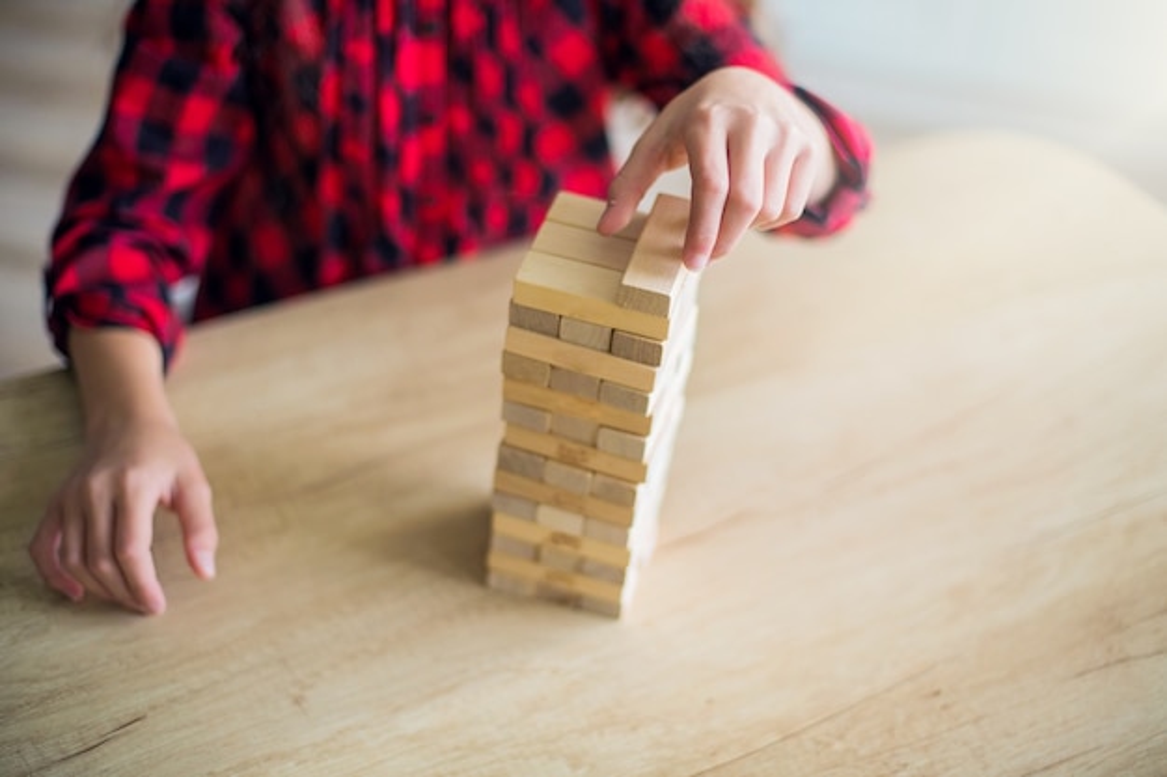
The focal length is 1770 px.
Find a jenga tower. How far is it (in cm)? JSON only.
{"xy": [591, 403], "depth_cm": 86.1}
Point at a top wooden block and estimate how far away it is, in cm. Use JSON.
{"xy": [657, 259], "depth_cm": 84.3}
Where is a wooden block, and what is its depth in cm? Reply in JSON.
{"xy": [578, 360], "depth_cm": 84.8}
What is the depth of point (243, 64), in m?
1.145
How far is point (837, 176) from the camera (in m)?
1.061
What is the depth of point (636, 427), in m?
0.862
